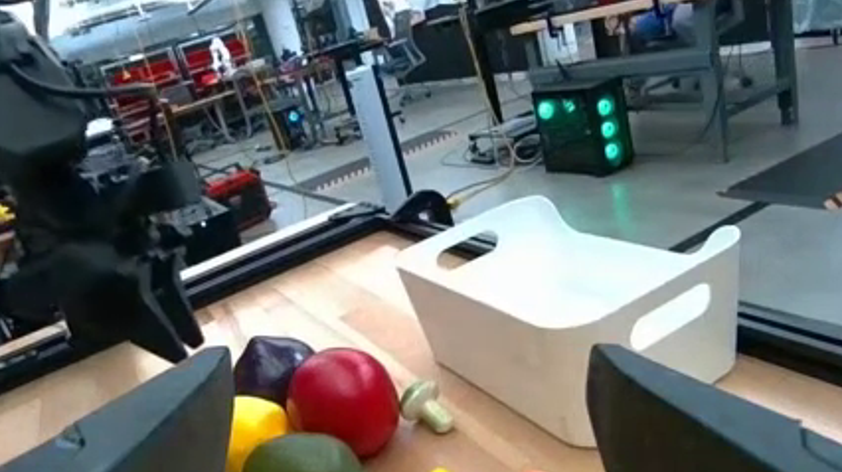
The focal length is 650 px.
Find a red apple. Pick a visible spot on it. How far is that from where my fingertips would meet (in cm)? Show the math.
Where the fingertips would meet: at (413, 376), depth ≈ 10.9 cm
Red apple: at (350, 399), depth ≈ 37.5 cm
Forward = object depth - fingertip depth = 37.5 - 10.9 = 26.6 cm
Right of the fingertips ≈ -1.0 cm
Down from the fingertips ≈ 5.9 cm
Distance = sqrt(forward^2 + right^2 + down^2) = sqrt(26.6^2 + (-1.0)^2 + 5.9^2) = 27.3 cm
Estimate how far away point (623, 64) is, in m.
3.378
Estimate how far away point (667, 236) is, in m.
2.649
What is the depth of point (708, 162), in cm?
325.9
